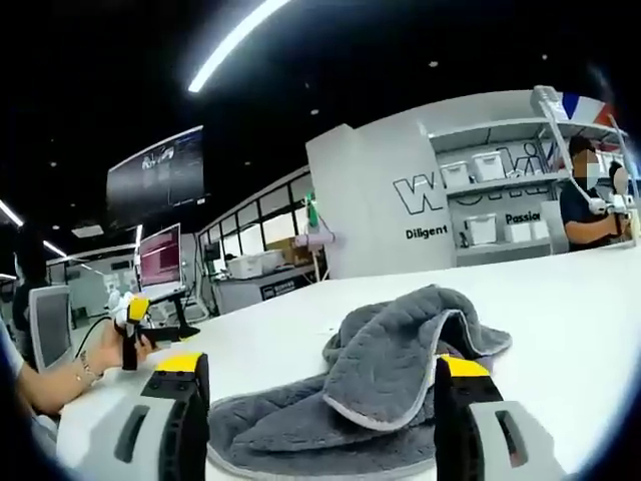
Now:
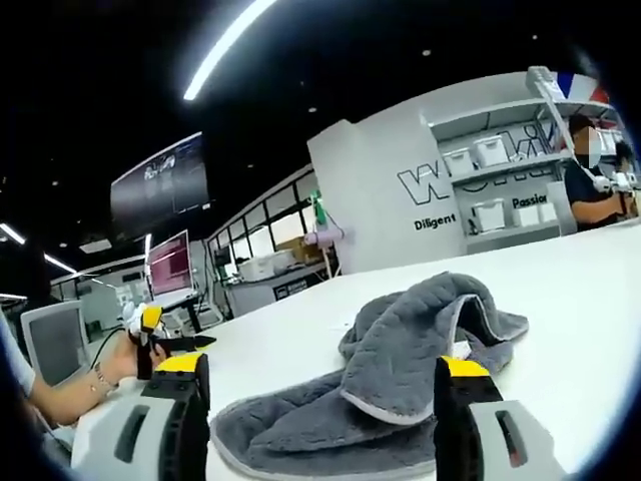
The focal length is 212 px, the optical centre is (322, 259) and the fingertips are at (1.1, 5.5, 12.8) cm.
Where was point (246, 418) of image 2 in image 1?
[230, 417]
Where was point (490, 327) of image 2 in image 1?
[472, 341]
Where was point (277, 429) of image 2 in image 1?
[260, 429]
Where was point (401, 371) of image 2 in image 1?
[382, 379]
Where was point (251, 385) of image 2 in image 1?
[237, 382]
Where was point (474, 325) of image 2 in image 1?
[456, 339]
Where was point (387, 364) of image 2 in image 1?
[369, 372]
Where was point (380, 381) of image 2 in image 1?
[361, 388]
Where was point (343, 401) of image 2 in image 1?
[325, 405]
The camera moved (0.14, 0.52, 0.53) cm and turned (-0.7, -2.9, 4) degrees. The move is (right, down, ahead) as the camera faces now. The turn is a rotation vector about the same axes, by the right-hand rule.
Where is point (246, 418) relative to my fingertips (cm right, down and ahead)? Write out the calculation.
Match in image 1: (230, 417)
Lens distortion: too large to triangulate
Depth by eye ≈ 14.8 cm
Right of the camera ≈ -7.1 cm
Down from the camera ≈ 15.0 cm
From the fingertips = (right, down, depth) − fingertips = (-7.1, 15.0, 14.8) − (1.1, 5.5, 12.8) = (-8.2, 9.5, 2.0) cm
Is that point where the fingertips would close? no
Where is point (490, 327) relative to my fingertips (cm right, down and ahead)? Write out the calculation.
Match in image 1: (472, 341)
Lens distortion: too large to triangulate
Depth by eye ≈ 17.2 cm
Right of the camera ≈ 18.7 cm
Down from the camera ≈ 7.6 cm
From the fingertips = (right, down, depth) − fingertips = (18.7, 7.6, 17.2) − (1.1, 5.5, 12.8) = (17.6, 2.1, 4.4) cm
Is that point where the fingertips would close? no
